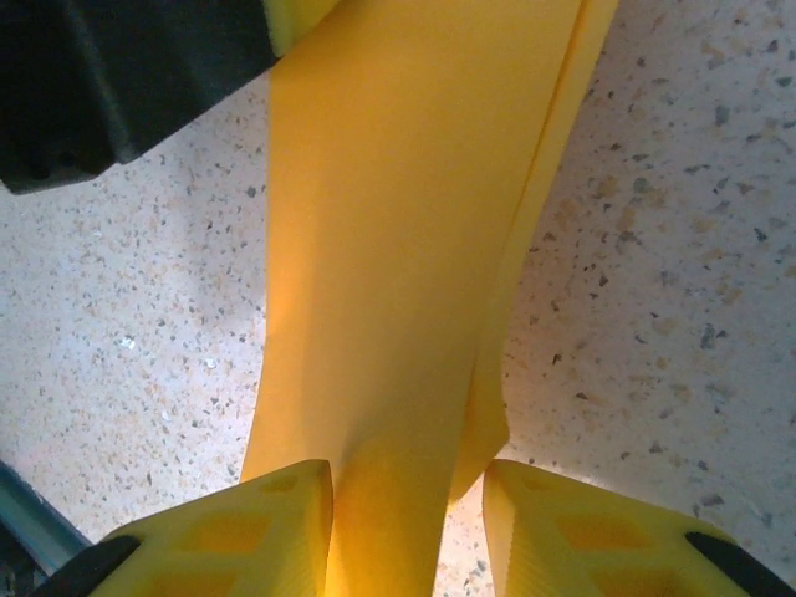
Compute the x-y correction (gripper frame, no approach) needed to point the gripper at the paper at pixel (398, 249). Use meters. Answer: 0.002 m left / 0.034 m up
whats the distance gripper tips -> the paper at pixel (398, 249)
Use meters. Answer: 0.050 m
